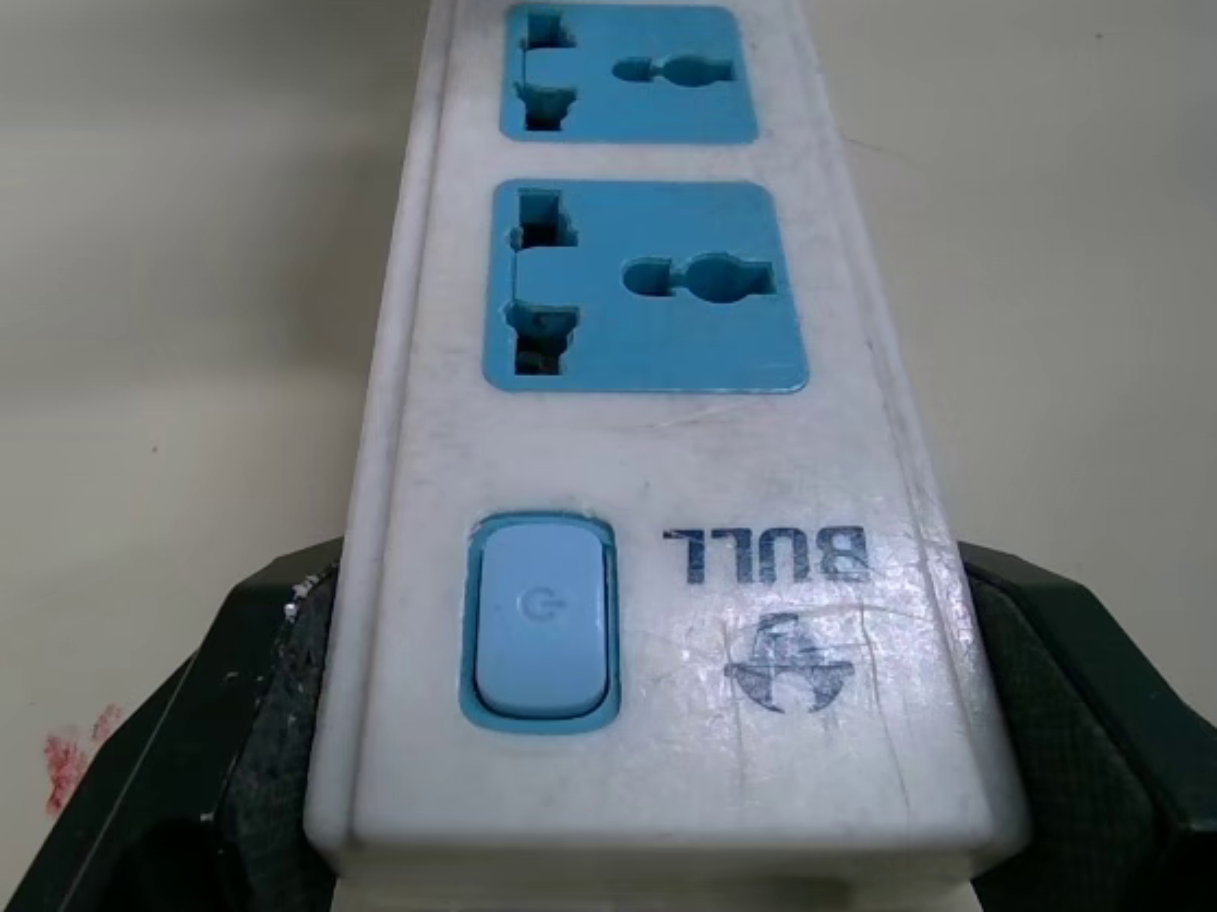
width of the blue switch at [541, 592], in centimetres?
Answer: 1.2 centimetres or so.
